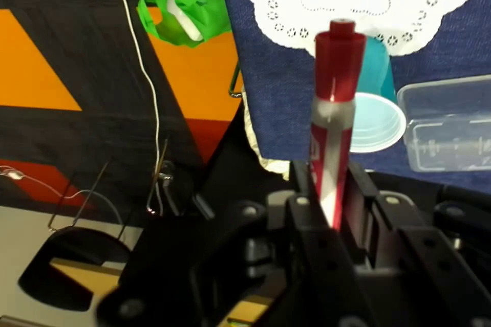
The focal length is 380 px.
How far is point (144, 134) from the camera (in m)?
2.012
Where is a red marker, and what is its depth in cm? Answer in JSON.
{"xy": [340, 42], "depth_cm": 12.2}
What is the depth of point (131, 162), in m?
2.277
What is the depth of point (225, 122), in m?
1.791
